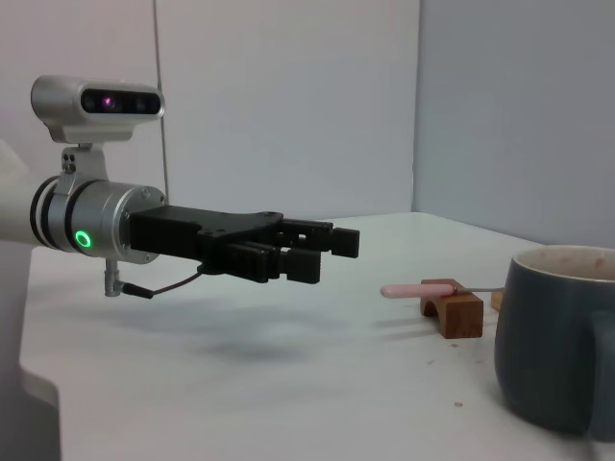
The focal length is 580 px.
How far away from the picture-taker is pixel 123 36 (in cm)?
80.7

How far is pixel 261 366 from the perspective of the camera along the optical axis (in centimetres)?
40.4

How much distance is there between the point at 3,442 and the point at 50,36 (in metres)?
0.564

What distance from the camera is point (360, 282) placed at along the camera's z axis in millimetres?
601

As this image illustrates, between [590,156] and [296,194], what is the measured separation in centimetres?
43.2

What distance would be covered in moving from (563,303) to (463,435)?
8.9cm

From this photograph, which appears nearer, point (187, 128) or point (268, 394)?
point (268, 394)

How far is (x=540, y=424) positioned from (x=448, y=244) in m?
0.461

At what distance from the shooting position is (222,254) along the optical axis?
1.211 ft

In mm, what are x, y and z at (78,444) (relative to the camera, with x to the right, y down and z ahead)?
(-125, 113, 311)

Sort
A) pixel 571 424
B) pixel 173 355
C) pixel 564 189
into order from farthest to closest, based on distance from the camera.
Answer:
pixel 564 189
pixel 173 355
pixel 571 424

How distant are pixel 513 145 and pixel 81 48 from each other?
0.602 metres

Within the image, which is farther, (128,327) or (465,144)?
(465,144)

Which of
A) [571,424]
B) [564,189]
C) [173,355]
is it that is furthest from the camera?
[564,189]

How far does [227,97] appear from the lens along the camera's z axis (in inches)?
34.33

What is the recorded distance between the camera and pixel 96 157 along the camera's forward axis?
42.9 cm

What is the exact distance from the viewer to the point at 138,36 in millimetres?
814

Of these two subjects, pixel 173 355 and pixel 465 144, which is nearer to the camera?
pixel 173 355

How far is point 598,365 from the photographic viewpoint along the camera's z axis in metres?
0.277

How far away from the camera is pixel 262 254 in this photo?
1.167ft

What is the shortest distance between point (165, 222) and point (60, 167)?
0.503 meters

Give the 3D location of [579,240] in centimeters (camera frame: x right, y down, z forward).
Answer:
(32.9, 1.1, 72.5)

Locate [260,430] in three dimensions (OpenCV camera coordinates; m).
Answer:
(-0.029, 0.110, 0.324)
